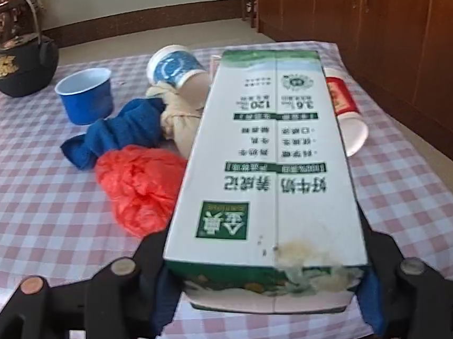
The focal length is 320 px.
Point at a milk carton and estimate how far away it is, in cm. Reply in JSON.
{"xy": [271, 154], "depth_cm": 10.6}
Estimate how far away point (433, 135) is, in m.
1.087
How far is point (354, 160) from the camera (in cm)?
30.9
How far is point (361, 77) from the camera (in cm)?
141.3
